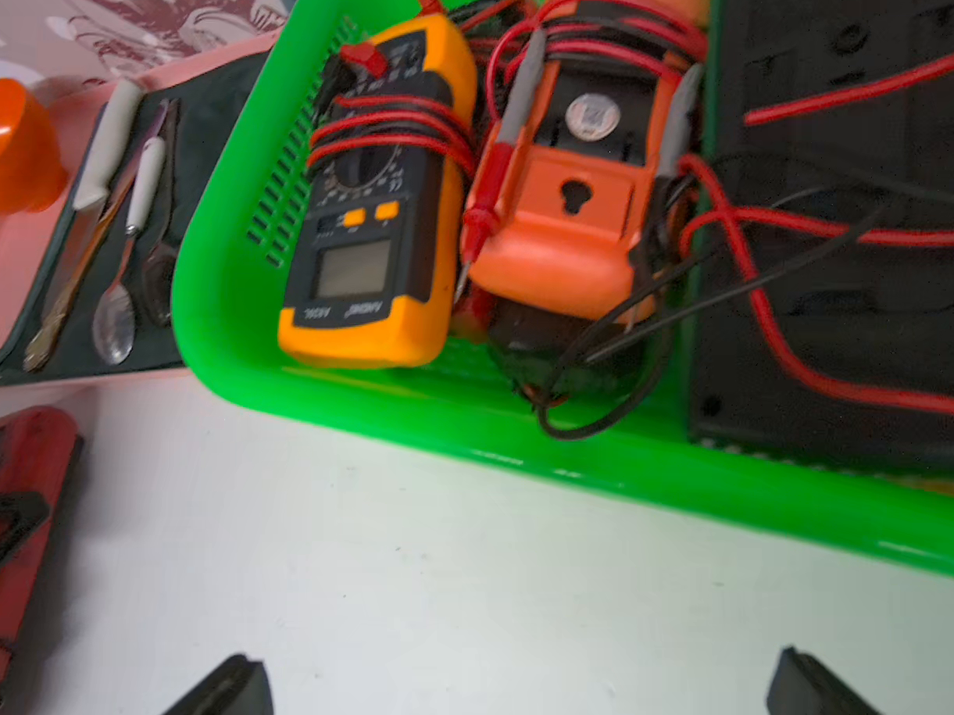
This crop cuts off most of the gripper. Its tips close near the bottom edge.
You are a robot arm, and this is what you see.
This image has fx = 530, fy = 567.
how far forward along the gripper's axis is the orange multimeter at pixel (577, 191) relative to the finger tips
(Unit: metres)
About 0.141 m.
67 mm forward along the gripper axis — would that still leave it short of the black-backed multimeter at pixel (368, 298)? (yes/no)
Yes.
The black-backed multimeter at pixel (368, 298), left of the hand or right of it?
Left.
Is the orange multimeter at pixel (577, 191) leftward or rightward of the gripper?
Right.
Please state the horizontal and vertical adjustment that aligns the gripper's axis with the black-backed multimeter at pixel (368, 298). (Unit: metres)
Left by 0.057 m, then up by 0.025 m.
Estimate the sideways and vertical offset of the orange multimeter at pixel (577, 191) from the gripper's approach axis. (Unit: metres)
Right by 0.022 m, then up by 0.059 m.
